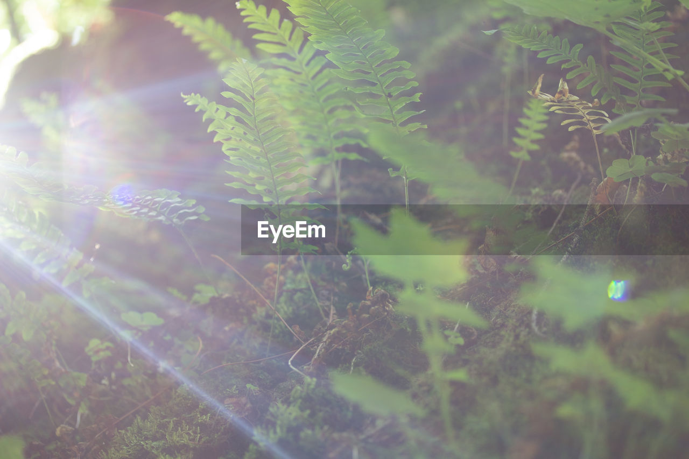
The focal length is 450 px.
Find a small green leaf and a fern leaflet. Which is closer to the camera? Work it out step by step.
Small green leaf: pixel (374, 395), depth ≈ 24.3 cm
Fern leaflet: pixel (254, 138), depth ≈ 35.2 cm
Comparison: 24.3 < 35.2
Closer to the camera: small green leaf
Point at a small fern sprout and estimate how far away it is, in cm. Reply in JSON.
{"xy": [574, 112], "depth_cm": 34.8}
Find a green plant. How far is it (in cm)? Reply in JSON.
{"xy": [528, 135], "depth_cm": 45.3}
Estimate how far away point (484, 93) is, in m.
0.61
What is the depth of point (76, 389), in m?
0.42
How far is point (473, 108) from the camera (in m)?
0.61
